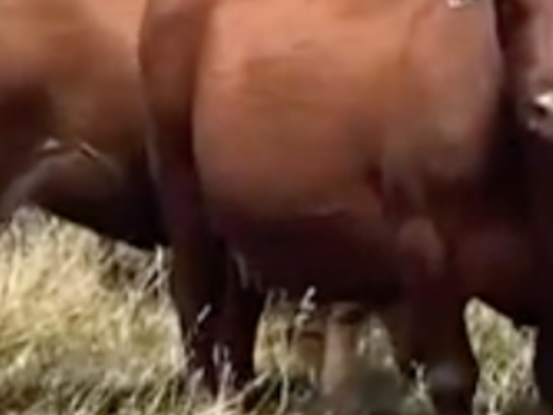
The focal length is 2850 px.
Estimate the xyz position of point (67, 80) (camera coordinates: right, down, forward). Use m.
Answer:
(-0.61, -0.37, 8.37)

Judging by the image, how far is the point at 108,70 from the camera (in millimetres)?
8474

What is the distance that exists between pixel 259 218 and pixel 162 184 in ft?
1.84

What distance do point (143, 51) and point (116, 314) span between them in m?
1.15

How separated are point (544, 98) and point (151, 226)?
2256 mm

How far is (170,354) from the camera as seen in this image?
8992mm

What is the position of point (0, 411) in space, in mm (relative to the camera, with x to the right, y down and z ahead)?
(-775, 574, 8017)

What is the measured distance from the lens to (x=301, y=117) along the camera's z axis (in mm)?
7867

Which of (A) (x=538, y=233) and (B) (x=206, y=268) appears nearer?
(A) (x=538, y=233)

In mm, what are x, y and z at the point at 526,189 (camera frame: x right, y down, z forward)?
(627, -44, 7133)

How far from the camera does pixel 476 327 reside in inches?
340

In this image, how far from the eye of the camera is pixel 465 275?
7268 millimetres

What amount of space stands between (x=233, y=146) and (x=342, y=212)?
0.53 metres

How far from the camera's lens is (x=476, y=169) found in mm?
7164

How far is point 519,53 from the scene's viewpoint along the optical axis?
6844mm

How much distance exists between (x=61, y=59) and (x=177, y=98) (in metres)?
0.36

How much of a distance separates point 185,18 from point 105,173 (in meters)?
0.53

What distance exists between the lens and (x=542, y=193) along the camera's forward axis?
7078mm

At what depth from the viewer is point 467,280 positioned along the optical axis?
7.27 m
